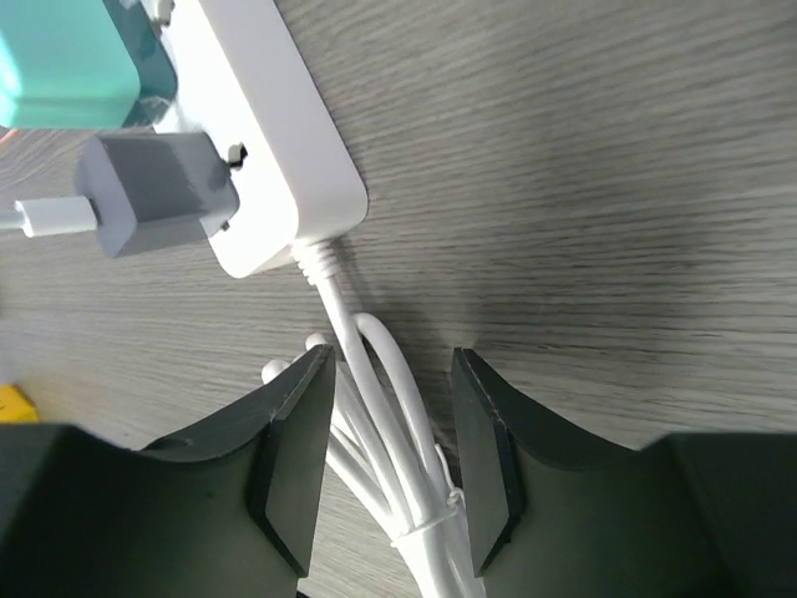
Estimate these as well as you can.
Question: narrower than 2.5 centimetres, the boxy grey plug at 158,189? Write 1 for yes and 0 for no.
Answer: 0

